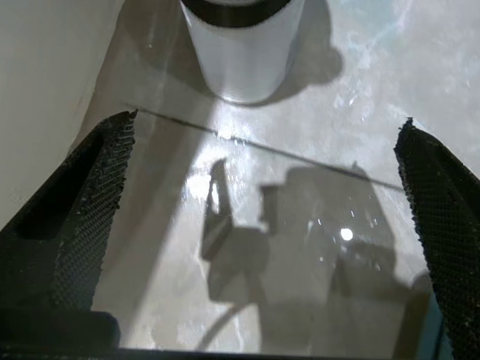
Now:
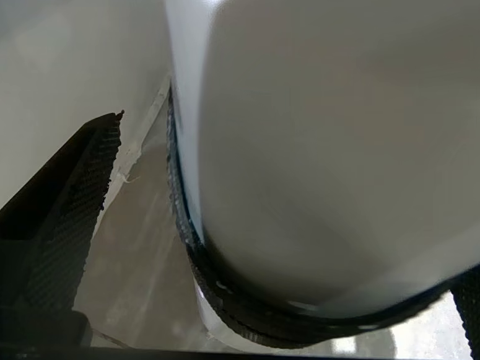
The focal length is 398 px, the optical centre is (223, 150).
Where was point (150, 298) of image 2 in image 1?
[166, 77]
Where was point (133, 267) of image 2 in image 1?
[149, 56]
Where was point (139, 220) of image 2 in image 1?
[147, 18]
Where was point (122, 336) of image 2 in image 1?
[149, 106]
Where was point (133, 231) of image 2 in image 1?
[144, 28]
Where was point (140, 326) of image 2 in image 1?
[161, 98]
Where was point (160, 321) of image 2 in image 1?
[175, 93]
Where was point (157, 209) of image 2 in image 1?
[160, 8]
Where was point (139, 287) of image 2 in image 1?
[155, 70]
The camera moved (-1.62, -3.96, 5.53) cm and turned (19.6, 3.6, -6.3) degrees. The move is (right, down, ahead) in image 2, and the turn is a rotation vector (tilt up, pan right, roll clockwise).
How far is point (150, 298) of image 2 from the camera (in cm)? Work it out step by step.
In image 1: (166, 77)
Lens distortion: small
Corrected for the turn = (166, 77) rotated by (-19.6, -3.6, 6.3) degrees = (141, 207)
Disparity in y = 207 - 298 = -91 px
Pixels from centre = 207 - 150 = 57 px
Depth = (focal length * move down - pixels from centre * move ahead) / disparity = (398 * (-3.96) - 57 * 5.53) / (-91) = (-1576.08 - 315.21) / (-91) = -1891.29 / (-91) = 20.8 cm
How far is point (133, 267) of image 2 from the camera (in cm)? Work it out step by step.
In image 1: (149, 56)
Lens distortion: small
Corrected for the turn = (149, 56) rotated by (-19.6, -3.6, 6.3) degrees = (128, 185)
Disparity in y = 185 - 267 = -82 px
Pixels from centre = 185 - 150 = 35 px
Depth = (focal length * move down - pixels from centre * move ahead) / disparity = (398 * (-3.96) - 35 * 5.53) / (-82) = (-1576.08 - 193.55) / (-82) = -1769.63 / (-82) = 21.6 cm
